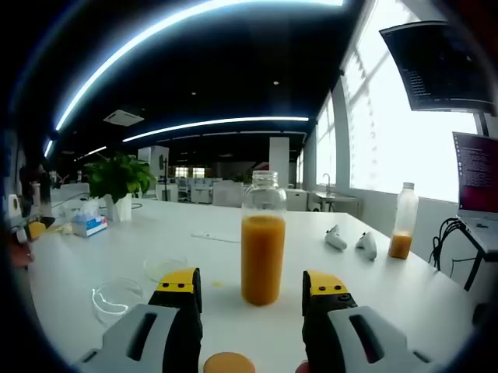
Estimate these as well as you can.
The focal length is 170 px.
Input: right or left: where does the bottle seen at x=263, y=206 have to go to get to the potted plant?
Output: left
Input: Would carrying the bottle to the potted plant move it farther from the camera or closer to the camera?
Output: farther
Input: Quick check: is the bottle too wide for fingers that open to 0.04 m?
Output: Yes.
